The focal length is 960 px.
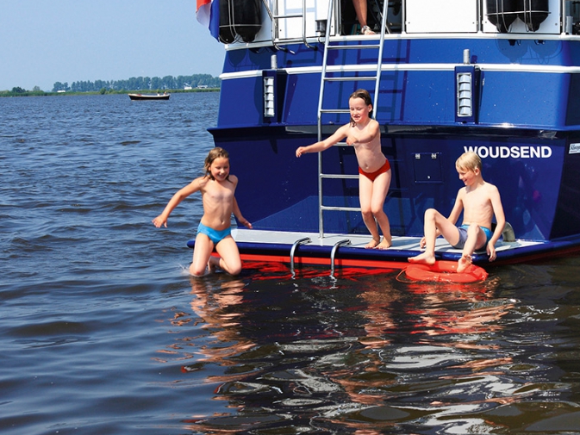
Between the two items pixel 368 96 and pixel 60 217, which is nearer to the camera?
pixel 368 96

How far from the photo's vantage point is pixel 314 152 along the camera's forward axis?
8655mm

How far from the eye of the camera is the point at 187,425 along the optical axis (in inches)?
205

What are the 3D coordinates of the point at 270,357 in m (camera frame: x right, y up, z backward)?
(-0.13, -0.90, -6.31)

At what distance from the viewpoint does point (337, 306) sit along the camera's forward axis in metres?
7.51

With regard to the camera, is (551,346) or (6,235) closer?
(551,346)

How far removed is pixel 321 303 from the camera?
24.9 ft

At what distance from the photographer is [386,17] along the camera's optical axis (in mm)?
8549

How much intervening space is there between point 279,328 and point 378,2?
411 cm

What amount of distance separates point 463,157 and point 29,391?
12.5ft

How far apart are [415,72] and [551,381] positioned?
352cm

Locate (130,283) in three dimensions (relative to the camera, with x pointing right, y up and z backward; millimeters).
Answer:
(-1467, -607, -9029)

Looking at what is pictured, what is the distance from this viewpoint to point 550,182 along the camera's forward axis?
26.1 ft

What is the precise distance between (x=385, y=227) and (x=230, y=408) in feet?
10.6

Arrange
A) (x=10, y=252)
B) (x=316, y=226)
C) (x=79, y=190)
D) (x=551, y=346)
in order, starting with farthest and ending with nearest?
(x=79, y=190), (x=10, y=252), (x=316, y=226), (x=551, y=346)

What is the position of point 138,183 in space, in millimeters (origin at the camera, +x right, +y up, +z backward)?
(-2840, 655, -18238)

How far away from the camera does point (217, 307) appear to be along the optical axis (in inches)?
306

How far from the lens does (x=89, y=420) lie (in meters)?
5.41

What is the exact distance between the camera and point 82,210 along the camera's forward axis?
14.4 m

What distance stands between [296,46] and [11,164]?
16.1 meters

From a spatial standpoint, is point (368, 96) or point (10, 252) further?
point (10, 252)

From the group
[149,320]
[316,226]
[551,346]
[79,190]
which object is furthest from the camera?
[79,190]

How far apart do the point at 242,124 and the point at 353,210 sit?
1.43m
